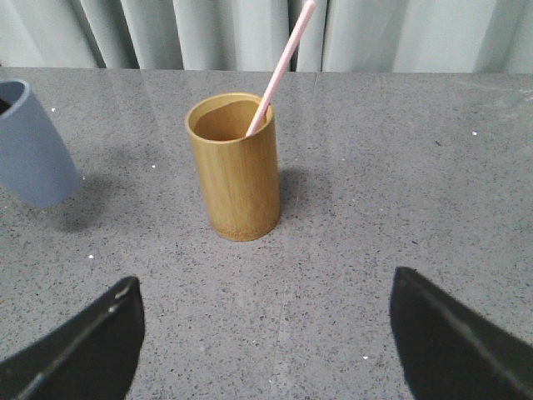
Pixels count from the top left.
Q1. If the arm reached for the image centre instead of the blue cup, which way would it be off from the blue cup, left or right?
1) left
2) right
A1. 2

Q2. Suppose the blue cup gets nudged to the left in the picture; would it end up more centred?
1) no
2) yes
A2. 1

